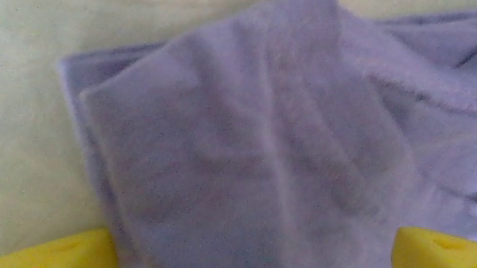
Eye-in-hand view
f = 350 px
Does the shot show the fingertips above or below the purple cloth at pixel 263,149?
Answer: In the shot, the fingertips are below the purple cloth at pixel 263,149.
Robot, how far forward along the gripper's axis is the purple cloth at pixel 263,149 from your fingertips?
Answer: Around 0.008 m forward.
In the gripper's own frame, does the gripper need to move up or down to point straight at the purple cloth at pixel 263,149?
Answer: Move the gripper up.
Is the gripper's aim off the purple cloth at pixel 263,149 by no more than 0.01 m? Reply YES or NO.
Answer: NO
